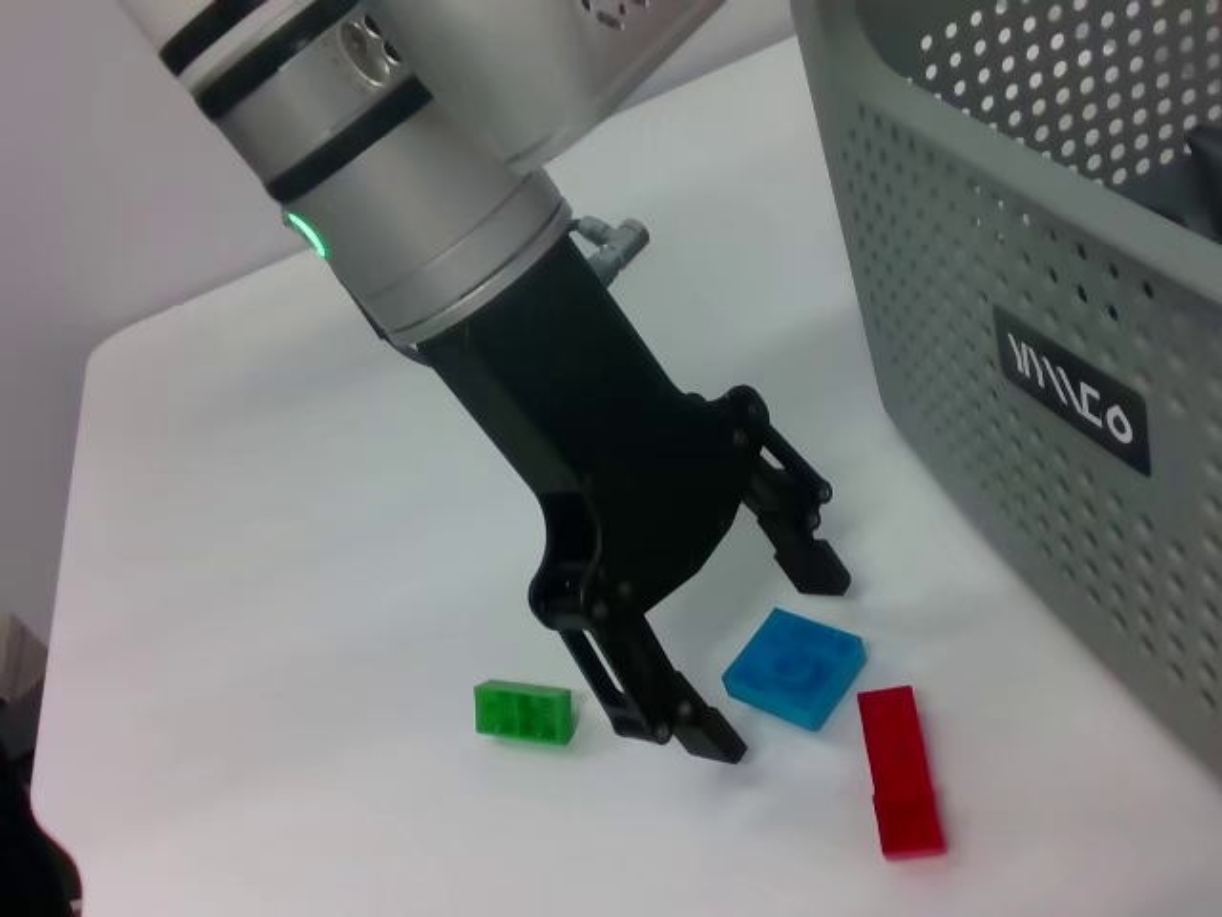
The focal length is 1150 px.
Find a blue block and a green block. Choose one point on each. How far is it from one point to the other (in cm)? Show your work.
Blue block: at (795, 669), depth ≈ 35.1 cm
Green block: at (510, 711), depth ≈ 37.4 cm
Gap in the image plane ≈ 9.0 cm
Depth gap = 37.4 − 35.1 = 2.3 cm
Distance = √(gap in the image plane² + depth gap²) = √(9.0² + 2.3²) = 9.3 cm
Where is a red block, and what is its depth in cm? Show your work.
Pixel: (905, 803)
Opposite edges: (887, 690), (915, 854)
Size in the image = √((915 − 887)² + (854 − 690)²) = 166 px
Physical size ≈ 4.8 cm
Depth = focal length × physical size / size in the image = 1150 × 4.8 / 166 = 33.3 cm
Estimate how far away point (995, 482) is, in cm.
33.6
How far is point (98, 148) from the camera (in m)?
0.66
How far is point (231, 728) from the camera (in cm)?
42.3
